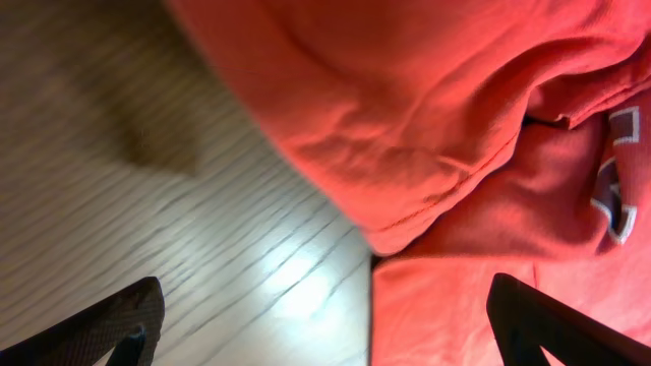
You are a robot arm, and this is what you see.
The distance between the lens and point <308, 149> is 11.9 cm.
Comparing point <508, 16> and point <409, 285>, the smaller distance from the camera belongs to point <508, 16>.
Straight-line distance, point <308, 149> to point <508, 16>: 7.9 cm.
